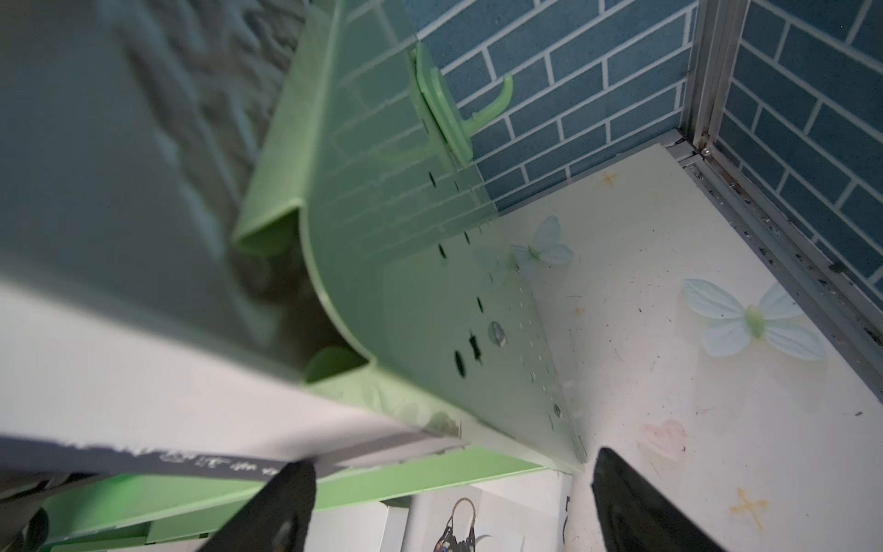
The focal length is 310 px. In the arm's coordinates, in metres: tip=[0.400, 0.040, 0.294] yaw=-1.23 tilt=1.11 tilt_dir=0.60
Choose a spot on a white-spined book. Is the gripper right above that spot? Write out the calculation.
White-spined book: at (120, 239)
Where the gripper would land: (445, 467)
Offset right in the image ≈ 0.008 m, after correcting for the viewing angle (in raw pixels, the point is left of the landing spot)
Offset up in the image ≈ 0.012 m
Image right, in the arm's axes = (cos(yaw), sin(yaw)) = (cos(-1.23), sin(-1.23)) = (0.334, -0.942)
Image up, in the arm's axes = (-sin(yaw), cos(yaw)) = (0.942, 0.334)
Move = offset right × image right + offset up × image up = 0.008 × (0.334, -0.942) + 0.012 × (0.942, 0.334) = (0.014, -0.004) m
New position = tip + move = (0.400, 0.040) + (0.014, -0.004) = (0.414, 0.036) m
Distance to move = √(0.014² + (-0.004)²) = 0.015 m
Lined up (within 0.02 m)? 0.015 < 0.02, so yes
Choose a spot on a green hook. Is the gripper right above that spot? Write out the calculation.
Green hook: at (450, 112)
Where the gripper would land: (445, 467)
Offset right in the image ≈ 0.015 m
Offset up in the image ≈ 0.136 m
Image right, in the arm's axes = (cos(yaw), sin(yaw)) = (cos(-1.23), sin(-1.23)) = (0.334, -0.942)
Image up, in the arm's axes = (-sin(yaw), cos(yaw)) = (0.942, 0.334)
Move = offset right × image right + offset up × image up = 0.015 × (0.334, -0.942) + 0.136 × (0.942, 0.334) = (0.133, 0.031) m
New position = tip + move = (0.400, 0.040) + (0.133, 0.031) = (0.533, 0.071) m
Distance to move = √(0.133² + 0.031²) = 0.137 m
Lined up (within 0.02 m)? 0.137 ≥ 0.02, so no
